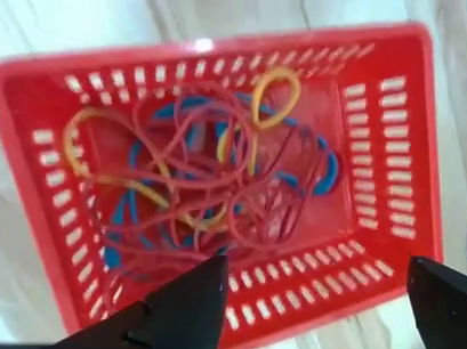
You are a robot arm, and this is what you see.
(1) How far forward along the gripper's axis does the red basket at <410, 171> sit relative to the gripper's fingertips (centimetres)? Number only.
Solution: 7.0
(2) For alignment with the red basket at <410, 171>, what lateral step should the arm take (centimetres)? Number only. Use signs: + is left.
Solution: -4.7
